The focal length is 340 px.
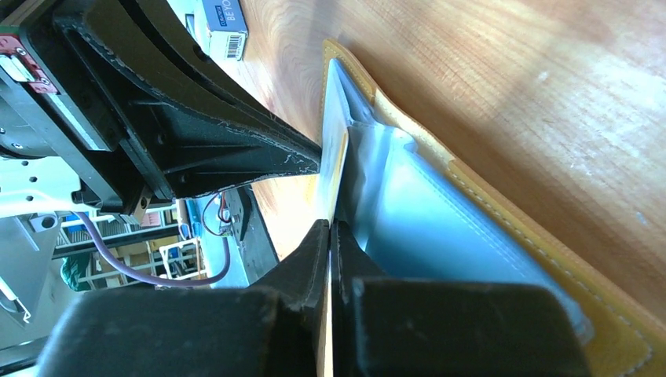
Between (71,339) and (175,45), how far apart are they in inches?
5.41

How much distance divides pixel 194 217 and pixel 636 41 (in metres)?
0.835

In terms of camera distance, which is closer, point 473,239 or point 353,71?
point 473,239

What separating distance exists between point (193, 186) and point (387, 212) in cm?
11.3

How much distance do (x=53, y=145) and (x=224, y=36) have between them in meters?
0.191

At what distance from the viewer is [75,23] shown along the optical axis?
101 mm

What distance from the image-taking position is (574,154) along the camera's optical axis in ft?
0.260

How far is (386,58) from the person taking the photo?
134 millimetres

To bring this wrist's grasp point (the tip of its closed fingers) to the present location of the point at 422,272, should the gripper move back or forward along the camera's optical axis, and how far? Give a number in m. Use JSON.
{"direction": "back", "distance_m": 0.042}

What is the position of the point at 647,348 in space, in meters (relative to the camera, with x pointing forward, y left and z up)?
(0.068, -0.065, -0.033)

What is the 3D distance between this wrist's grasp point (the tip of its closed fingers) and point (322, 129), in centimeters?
5.5

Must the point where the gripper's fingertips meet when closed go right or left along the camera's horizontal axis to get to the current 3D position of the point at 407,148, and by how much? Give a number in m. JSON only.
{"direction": "right", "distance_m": 0.031}

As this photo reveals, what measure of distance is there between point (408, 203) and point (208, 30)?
248 millimetres

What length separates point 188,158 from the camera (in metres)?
0.164

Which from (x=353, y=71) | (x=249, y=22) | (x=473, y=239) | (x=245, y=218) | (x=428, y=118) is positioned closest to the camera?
(x=473, y=239)

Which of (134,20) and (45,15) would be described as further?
(134,20)

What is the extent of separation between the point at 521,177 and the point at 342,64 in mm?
93

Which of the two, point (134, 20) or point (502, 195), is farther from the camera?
point (134, 20)

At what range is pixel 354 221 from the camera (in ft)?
0.428

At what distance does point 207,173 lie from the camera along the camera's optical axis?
0.183 meters

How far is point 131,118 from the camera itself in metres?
0.135

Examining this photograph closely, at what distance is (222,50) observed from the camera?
298mm

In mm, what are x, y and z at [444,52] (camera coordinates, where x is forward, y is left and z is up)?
(109, -37, 44)

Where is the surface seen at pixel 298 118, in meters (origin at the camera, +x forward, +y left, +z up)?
(0.221, 0.021, 0.044)

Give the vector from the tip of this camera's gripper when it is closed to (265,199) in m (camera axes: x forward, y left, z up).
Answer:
(0.167, 0.054, 0.006)

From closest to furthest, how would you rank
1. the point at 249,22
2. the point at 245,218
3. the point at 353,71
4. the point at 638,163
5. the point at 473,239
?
1. the point at 638,163
2. the point at 473,239
3. the point at 353,71
4. the point at 249,22
5. the point at 245,218

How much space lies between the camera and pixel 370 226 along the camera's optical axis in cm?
12.4
